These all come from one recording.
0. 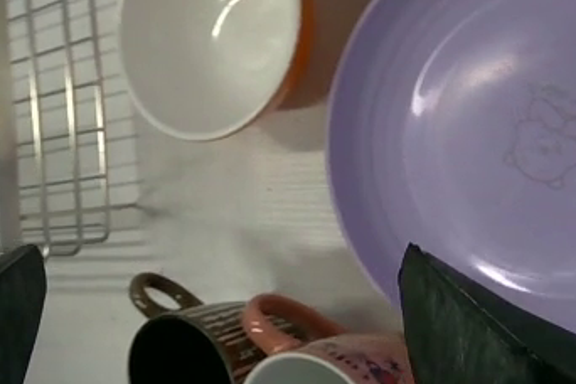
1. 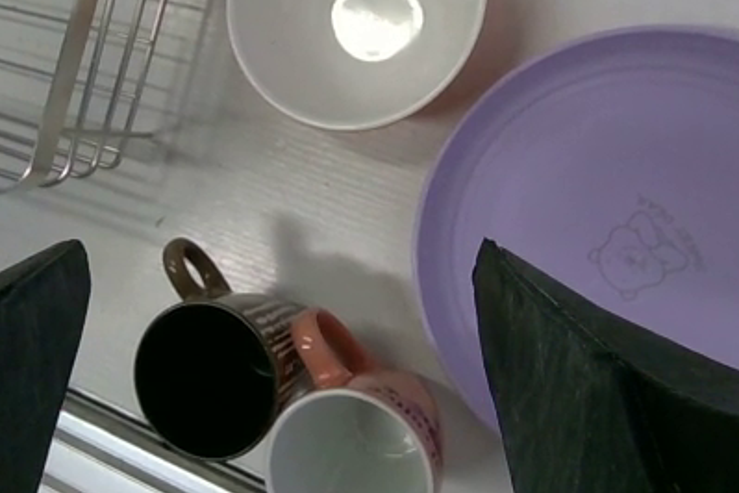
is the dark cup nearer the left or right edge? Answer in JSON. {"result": "left"}
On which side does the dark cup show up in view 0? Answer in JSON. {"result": "left"}
